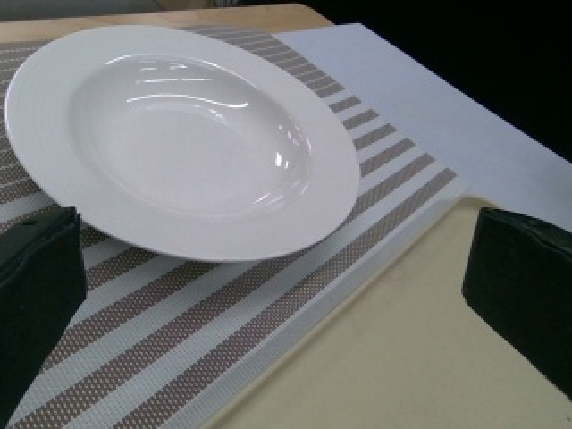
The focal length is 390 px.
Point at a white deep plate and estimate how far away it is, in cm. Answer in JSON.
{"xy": [172, 138], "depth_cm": 26.4}
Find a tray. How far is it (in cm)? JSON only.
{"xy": [401, 363], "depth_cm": 20.3}
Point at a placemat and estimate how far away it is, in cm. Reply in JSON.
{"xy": [183, 326], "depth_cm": 18.6}
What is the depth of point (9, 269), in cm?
6.4
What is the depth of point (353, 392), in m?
0.185
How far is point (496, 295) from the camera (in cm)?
8.1
